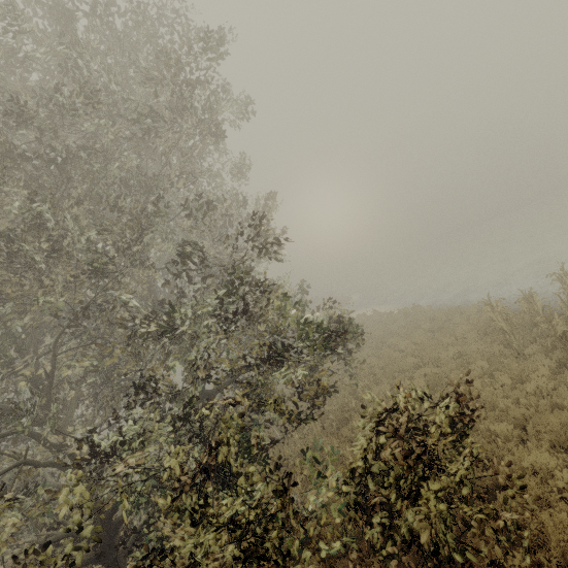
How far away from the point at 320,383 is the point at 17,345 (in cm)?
681

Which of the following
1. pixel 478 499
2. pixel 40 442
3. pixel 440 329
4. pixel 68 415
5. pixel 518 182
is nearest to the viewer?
pixel 478 499

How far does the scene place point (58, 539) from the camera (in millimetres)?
7125

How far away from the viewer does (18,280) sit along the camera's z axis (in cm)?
591

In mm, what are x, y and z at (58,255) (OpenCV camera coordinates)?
(-4015, -530, 5778)

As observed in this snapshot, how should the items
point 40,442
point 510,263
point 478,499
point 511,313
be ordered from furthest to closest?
point 510,263, point 511,313, point 40,442, point 478,499

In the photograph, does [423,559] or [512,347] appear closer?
[423,559]

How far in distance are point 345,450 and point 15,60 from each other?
44.6 feet

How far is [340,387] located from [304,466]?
19.4ft

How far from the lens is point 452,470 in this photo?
525 cm

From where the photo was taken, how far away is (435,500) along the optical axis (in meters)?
4.89

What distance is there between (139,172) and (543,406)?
39.7 feet

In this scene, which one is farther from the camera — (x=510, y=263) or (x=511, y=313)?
(x=510, y=263)

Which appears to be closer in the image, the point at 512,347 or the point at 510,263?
the point at 512,347

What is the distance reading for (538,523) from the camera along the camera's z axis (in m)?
5.84

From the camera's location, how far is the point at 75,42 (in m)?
6.32

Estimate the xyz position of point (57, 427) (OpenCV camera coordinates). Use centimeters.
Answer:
(-512, 321, 756)

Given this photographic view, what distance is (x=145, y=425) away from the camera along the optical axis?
6.14 meters

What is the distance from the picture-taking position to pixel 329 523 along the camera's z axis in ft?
19.9

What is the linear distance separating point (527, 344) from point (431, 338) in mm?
5203

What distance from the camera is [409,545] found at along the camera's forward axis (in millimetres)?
5526

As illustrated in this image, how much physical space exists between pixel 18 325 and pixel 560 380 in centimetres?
1402
